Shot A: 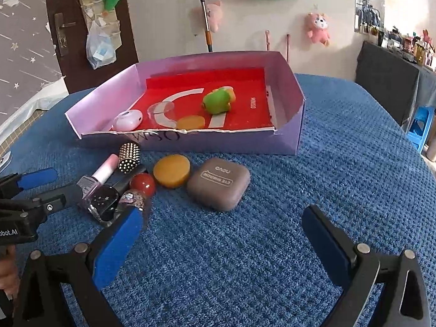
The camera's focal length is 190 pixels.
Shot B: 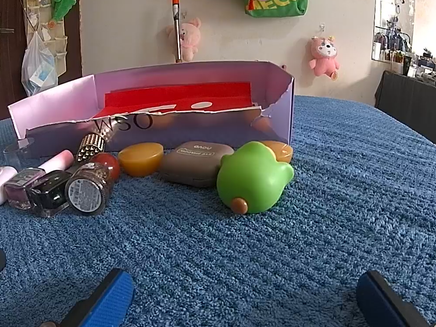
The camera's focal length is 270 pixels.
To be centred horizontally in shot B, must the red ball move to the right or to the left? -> Right.
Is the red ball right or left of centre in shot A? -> Left.
